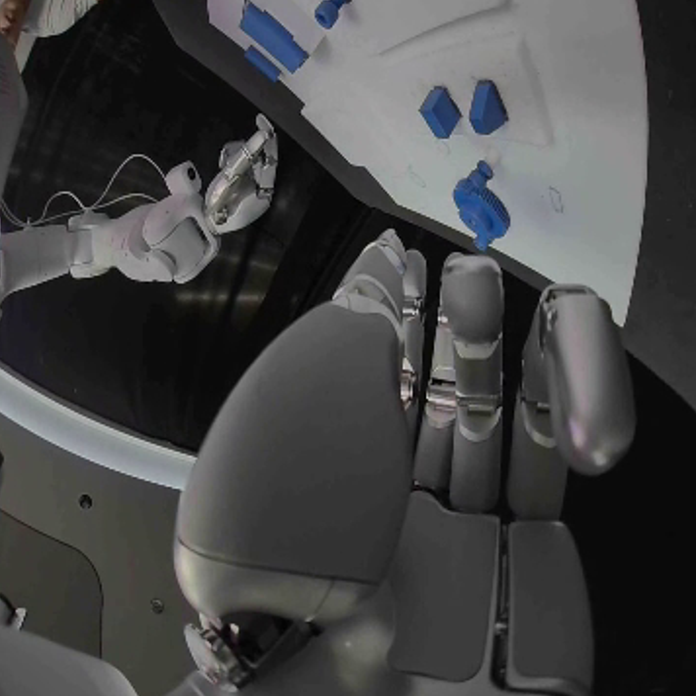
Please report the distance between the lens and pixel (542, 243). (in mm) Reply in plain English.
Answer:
It's roughly 186 millimeters from the lens.
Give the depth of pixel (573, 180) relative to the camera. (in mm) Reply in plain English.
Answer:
Approximately 107 millimeters.
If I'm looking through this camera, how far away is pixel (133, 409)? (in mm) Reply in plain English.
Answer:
Its depth is about 1039 millimeters.
